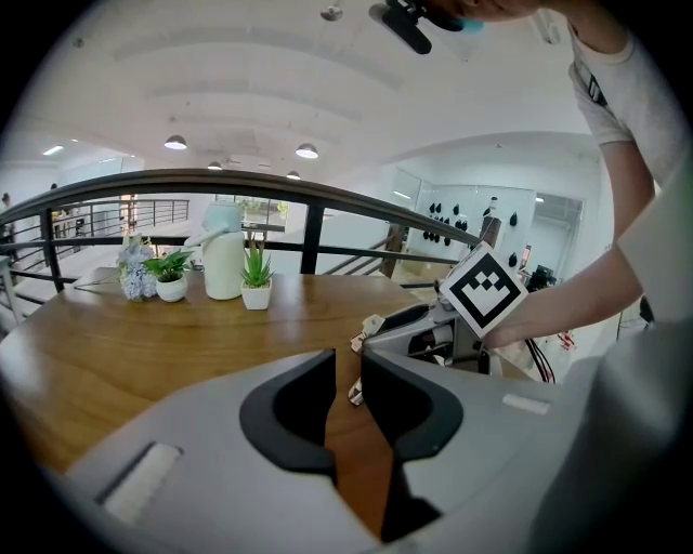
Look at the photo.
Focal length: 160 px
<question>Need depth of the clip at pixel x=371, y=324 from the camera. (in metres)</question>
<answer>0.229 m from the camera.</answer>
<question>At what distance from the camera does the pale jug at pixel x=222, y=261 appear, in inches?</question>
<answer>About 9.3 in from the camera.</answer>
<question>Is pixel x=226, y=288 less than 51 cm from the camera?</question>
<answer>Yep.</answer>
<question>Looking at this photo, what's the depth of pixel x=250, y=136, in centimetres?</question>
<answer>332.5 cm, roughly.</answer>
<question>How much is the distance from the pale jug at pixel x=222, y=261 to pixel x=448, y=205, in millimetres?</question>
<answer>Approximately 4474 mm.</answer>
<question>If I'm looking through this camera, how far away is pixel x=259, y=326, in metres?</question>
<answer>0.235 m.</answer>
